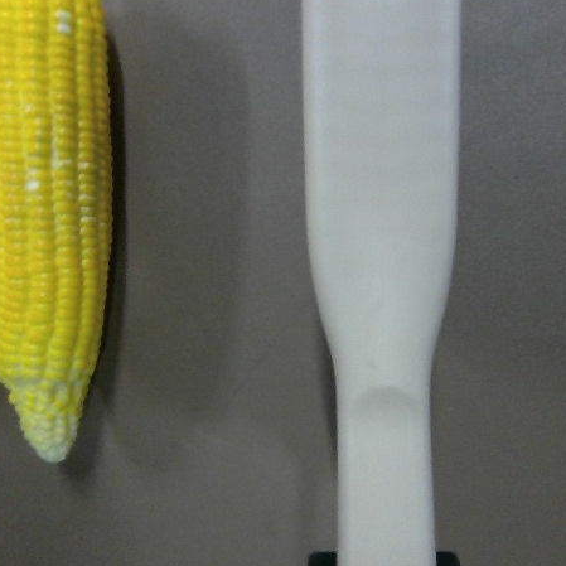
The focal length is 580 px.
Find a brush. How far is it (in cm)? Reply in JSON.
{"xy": [380, 223], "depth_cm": 12.1}
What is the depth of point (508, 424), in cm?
21.3
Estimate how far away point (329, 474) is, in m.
0.227
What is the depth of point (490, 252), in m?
0.214
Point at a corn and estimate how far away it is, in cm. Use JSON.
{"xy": [40, 211], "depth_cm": 20.9}
